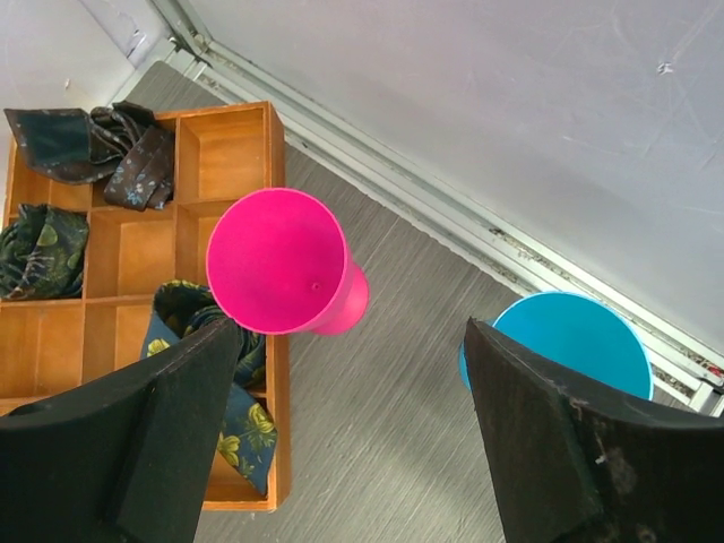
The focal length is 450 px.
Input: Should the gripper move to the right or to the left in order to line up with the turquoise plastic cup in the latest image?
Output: right
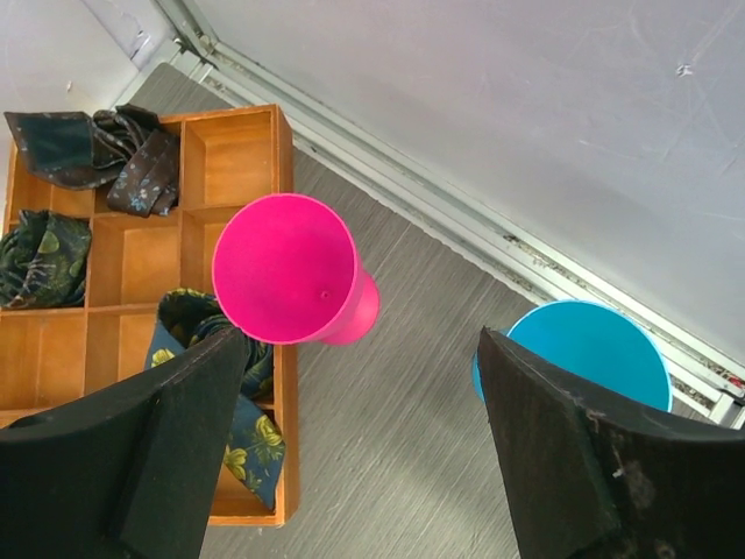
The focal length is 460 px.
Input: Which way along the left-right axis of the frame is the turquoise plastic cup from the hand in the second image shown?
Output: right
